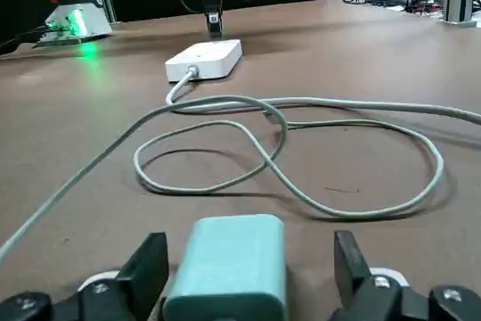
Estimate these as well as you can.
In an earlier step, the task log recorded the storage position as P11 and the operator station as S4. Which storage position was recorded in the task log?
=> The recorded storage position was P11.
Which way is the teal phone charger located at (228,269) from the fingertips, left or right, and how far? Answer in mm. No need to be exact. Answer in a sentence.
=> The side offset from the fingertips to the teal phone charger located at (228,269) works out to 7 millimetres to the left.
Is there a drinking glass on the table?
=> No, there is not.
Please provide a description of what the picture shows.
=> A black two-fingered gripper is positioned around a teal block on a brown tabletop, with a looped pale cable, a small white box and other electronic equipment behind it.
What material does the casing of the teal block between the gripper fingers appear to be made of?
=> Smooth plastic
